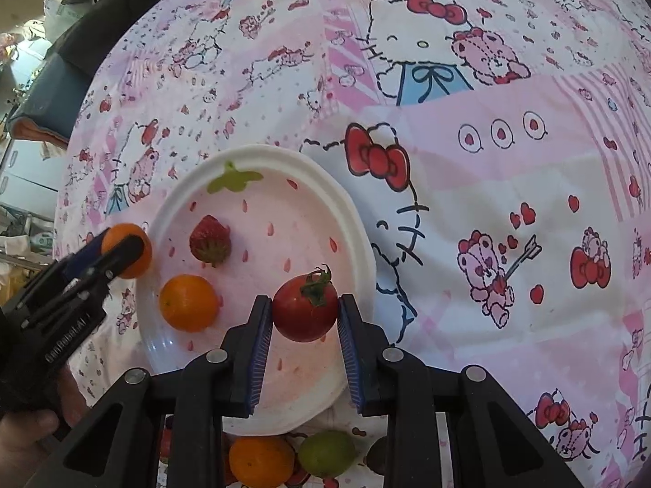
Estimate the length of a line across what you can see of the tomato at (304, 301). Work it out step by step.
Actual size ~ 2.9 cm
Edge pixels: (294, 277), (319, 338)
Size in the image = sqrt((319 - 294)**2 + (338 - 277)**2) = 66 px
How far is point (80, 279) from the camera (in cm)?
12.4
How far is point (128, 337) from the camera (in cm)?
22.3
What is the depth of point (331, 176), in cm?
16.7
